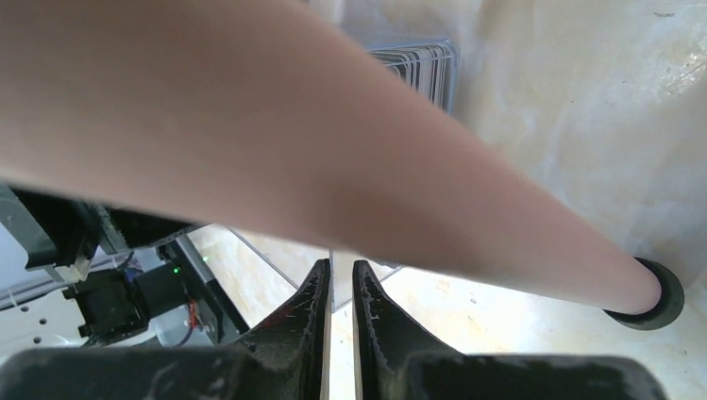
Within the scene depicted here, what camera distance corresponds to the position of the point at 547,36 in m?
0.123

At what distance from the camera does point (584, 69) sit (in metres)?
0.119

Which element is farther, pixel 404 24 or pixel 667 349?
pixel 404 24

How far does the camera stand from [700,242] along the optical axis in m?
0.109

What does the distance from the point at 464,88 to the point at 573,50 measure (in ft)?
0.129

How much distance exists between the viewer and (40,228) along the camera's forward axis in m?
0.137

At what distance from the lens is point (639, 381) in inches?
1.23

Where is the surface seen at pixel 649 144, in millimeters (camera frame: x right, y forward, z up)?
(82, 112, 15)

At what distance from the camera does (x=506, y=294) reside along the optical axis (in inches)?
6.51

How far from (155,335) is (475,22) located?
56.1 cm

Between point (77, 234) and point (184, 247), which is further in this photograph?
point (184, 247)

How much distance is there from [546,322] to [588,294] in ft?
0.235

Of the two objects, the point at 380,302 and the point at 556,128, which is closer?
the point at 380,302

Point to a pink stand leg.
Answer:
(331, 150)

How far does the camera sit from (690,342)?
0.119m

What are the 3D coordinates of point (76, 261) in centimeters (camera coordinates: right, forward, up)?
(-10.0, 14.5, -2.2)

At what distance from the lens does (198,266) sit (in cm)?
50.9

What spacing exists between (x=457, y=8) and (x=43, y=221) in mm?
160
